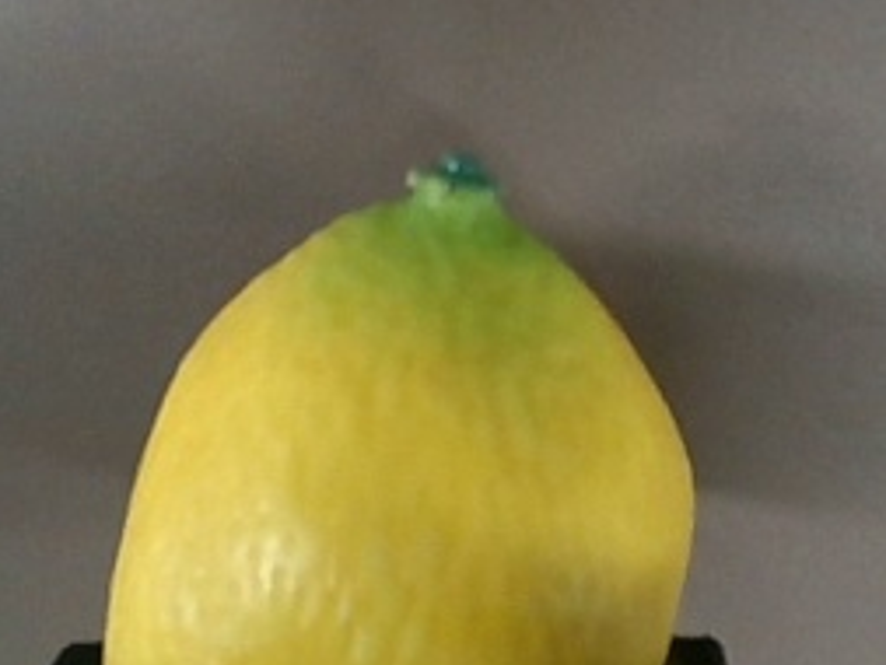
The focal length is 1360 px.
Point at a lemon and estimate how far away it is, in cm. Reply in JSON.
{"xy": [407, 533], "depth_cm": 12.6}
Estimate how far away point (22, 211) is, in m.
0.192
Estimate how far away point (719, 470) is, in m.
0.188
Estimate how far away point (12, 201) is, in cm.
19.1
